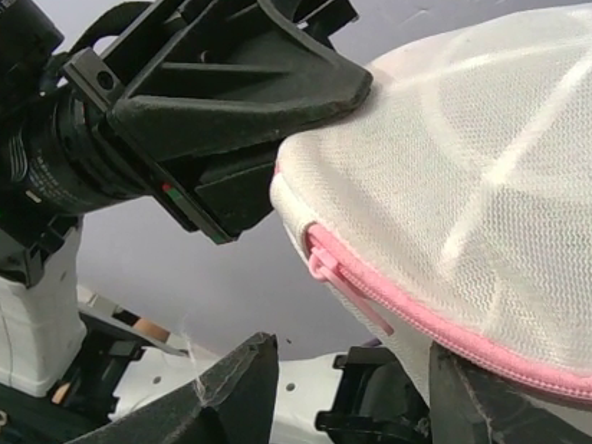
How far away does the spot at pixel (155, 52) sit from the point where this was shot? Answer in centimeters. 23.9
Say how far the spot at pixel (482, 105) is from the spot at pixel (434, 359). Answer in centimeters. 6.3
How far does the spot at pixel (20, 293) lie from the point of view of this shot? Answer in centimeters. 38.4
